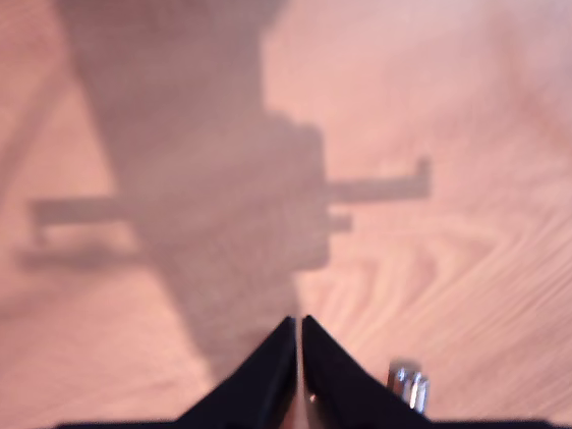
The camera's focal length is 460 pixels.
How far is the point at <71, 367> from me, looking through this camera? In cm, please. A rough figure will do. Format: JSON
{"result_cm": 22}
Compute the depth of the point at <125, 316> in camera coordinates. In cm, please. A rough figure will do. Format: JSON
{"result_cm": 22}
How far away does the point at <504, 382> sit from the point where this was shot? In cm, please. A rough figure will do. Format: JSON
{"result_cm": 23}
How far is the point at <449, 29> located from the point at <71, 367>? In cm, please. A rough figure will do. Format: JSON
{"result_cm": 24}
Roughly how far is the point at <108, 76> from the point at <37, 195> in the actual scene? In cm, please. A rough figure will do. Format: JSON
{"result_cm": 6}
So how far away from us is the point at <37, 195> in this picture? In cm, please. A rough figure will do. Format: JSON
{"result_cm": 21}
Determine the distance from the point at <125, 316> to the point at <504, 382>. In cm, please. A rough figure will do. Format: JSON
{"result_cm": 19}
